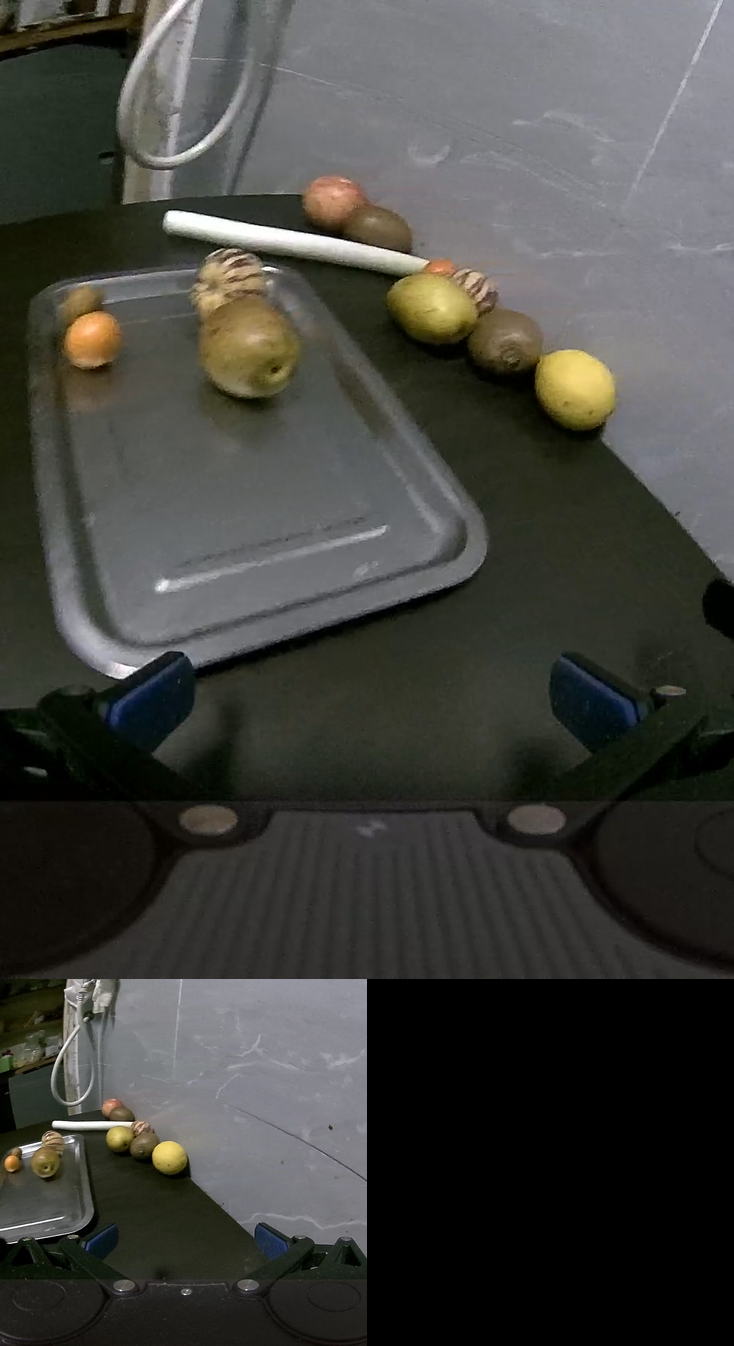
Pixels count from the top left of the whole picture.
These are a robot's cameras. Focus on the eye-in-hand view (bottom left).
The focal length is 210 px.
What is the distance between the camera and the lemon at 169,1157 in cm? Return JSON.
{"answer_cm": 32.8}
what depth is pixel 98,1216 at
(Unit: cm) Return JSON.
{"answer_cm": 26.4}
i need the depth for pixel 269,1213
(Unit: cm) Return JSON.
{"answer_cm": 23.1}
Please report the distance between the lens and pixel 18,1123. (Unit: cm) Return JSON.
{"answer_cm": 94.0}
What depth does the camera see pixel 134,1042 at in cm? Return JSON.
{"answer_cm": 43.0}
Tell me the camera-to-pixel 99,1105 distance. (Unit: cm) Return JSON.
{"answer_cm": 84.4}
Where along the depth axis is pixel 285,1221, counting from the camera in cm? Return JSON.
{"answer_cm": 21.2}
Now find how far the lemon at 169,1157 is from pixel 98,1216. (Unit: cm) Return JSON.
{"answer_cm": 14.0}
